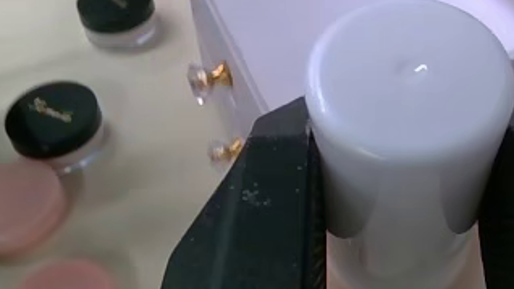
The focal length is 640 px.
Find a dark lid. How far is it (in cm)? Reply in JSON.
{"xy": [54, 117], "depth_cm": 36.5}
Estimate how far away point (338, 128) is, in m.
0.074
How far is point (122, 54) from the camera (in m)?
0.436
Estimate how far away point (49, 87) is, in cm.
37.9
